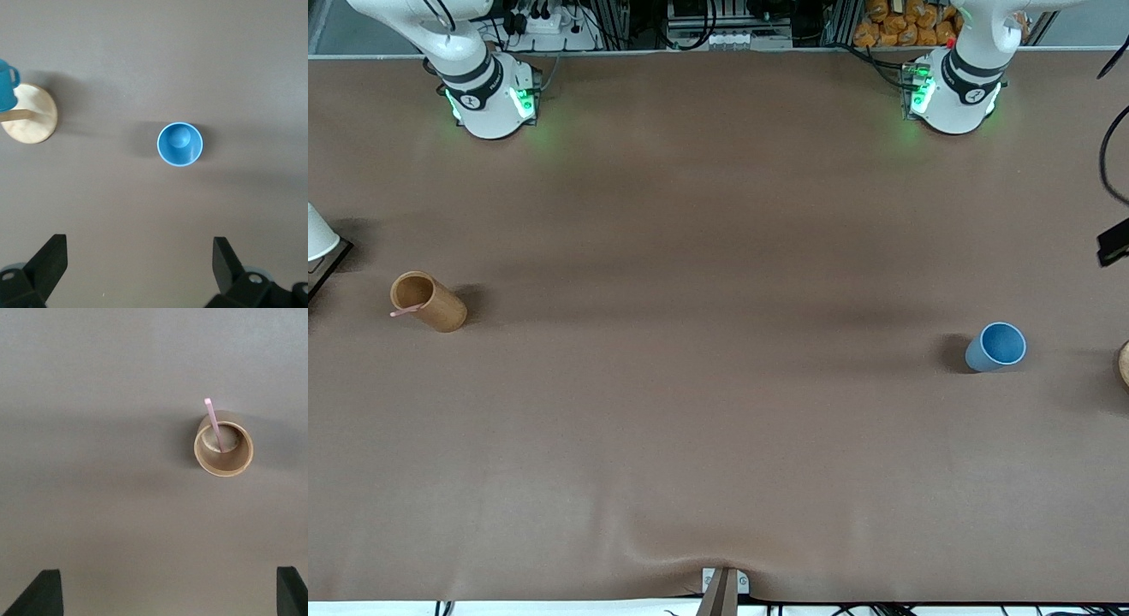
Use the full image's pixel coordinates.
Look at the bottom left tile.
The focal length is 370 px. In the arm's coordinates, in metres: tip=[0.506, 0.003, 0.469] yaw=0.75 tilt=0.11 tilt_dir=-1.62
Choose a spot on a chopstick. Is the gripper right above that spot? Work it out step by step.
Chopstick: at (209, 407)
Going straight down, the gripper lands at: (206, 424)
Offset right in the picture ≈ 0.007 m
Offset up in the picture ≈ 0.038 m
Picture right, in the arm's axes = (cos(yaw), sin(yaw)) = (cos(0.75), sin(0.75)) = (0.732, 0.682)
Picture up, in the arm's axes = (-sin(yaw), cos(yaw)) = (-0.682, 0.732)
Move = offset right * picture right + offset up * picture up = 0.007 * (0.732, 0.682) + 0.038 * (-0.682, 0.732) = (-0.021, 0.033) m
Target = tip + move = (0.506, 0.003) + (-0.021, 0.033) = (0.485, 0.036) m
Length of the move = sqrt((-0.021)^2 + 0.033^2) = 0.039 m
Lined up (within 0.02 m)? 0.039 >= 0.02, so no
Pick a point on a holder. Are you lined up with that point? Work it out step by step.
Holder: at (223, 449)
Going straight down, the gripper lands at: (206, 424)
Offset right in the picture ≈ 0.028 m
Offset up in the picture ≈ -0.039 m
Picture right, in the arm's axes = (cos(yaw), sin(yaw)) = (cos(0.75), sin(0.75)) = (0.732, 0.682)
Picture up, in the arm's axes = (-sin(yaw), cos(yaw)) = (-0.682, 0.732)
Move = offset right * picture right + offset up * picture up = 0.028 * (0.732, 0.682) + (-0.039) * (-0.682, 0.732) = (0.047, -0.009) m
Target = tip + move = (0.506, 0.003) + (0.047, -0.009) = (0.553, -0.006) m
Length of the move = sqrt(0.047^2 + (-0.009)^2) = 0.048 m
Lined up (within 0.02 m)? 0.048 >= 0.02, so no
